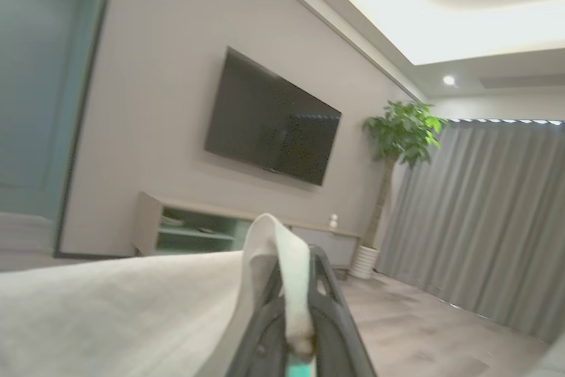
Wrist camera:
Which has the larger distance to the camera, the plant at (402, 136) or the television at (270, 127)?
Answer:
plant
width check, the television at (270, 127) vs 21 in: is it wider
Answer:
yep
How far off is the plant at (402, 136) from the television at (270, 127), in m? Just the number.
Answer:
1.508
